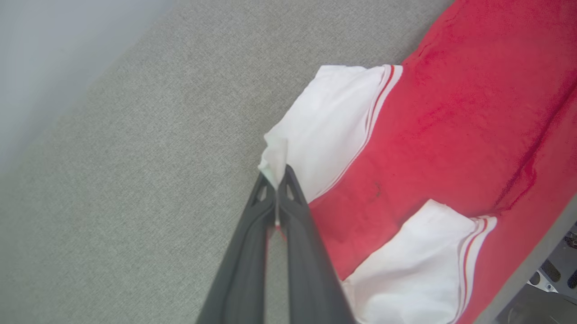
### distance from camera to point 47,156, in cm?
25.2

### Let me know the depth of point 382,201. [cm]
21.1

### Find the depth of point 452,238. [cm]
20.3

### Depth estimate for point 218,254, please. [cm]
21.6

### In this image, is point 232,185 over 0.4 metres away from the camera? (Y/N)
N

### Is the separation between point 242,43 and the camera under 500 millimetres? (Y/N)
Y

